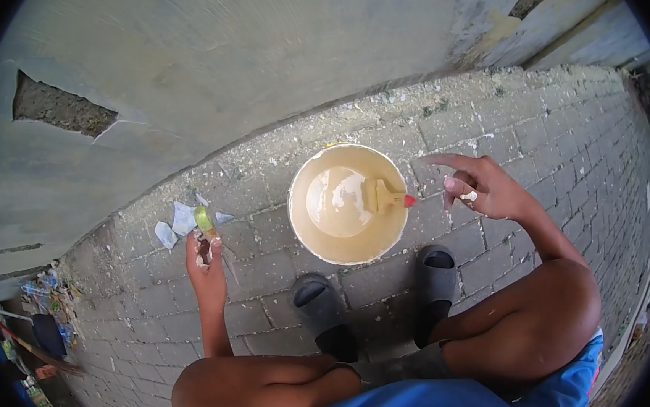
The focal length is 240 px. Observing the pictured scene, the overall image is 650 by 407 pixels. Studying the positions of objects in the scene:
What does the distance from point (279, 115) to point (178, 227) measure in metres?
0.402

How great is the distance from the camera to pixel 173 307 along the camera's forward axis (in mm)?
562

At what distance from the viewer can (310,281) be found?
0.531m

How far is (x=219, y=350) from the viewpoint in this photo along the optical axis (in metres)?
0.316

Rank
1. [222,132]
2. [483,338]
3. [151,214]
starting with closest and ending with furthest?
[483,338] → [222,132] → [151,214]

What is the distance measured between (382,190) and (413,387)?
0.334 meters

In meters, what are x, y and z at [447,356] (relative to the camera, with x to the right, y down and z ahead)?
(0.191, 0.240, 0.274)

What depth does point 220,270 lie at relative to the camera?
13.29 inches

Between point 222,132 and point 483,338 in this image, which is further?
point 222,132

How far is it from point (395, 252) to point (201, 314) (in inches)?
17.61

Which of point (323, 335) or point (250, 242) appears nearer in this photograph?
point (323, 335)

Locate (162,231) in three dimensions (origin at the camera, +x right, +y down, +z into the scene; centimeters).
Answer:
(-45.4, 8.1, 54.3)

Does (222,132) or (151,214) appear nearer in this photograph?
(222,132)

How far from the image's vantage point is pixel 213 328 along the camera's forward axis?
31.4 centimetres

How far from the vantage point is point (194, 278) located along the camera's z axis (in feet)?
1.043

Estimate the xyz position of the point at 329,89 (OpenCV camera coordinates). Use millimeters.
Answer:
(9, -232, 441)

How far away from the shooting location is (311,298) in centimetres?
53.9

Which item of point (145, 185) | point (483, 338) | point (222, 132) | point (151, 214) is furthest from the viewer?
point (151, 214)

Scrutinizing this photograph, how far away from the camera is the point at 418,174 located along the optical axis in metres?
0.551

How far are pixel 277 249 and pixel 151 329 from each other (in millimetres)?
576

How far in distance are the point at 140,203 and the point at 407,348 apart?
2.876 ft

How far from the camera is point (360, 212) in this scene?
542mm

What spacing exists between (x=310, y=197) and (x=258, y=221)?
0.144 metres
